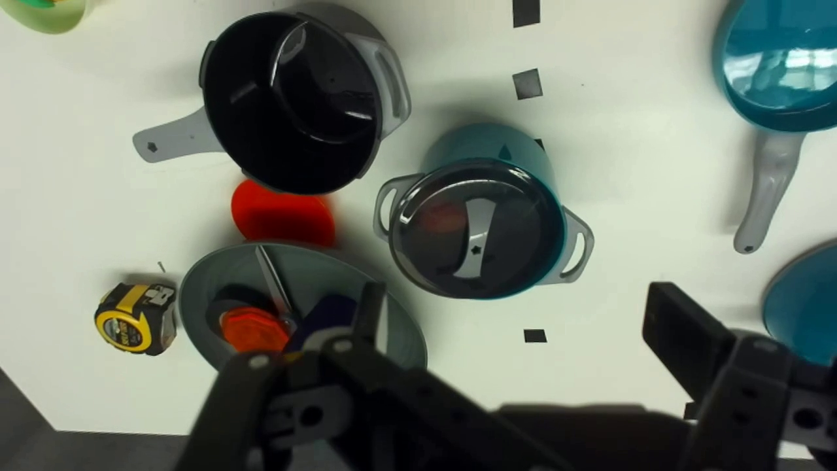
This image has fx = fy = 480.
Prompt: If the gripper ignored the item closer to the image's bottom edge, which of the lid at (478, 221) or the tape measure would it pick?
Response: the lid

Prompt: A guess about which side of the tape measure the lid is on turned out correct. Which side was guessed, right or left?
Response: right

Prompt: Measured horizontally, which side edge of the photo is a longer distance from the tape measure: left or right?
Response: right

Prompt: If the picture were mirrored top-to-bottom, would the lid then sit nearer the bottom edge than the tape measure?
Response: yes

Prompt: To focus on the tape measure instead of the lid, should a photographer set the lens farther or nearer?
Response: farther

